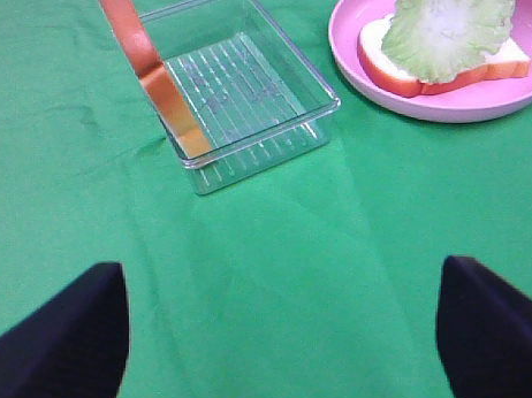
| approach-axis distance from the gripper tips to the bread slice at (510, 62) (cm) | 38.1 |
| the bread slice at (510, 62) lateral displacement from the jaws (cm; positive means right) | 20.4 |
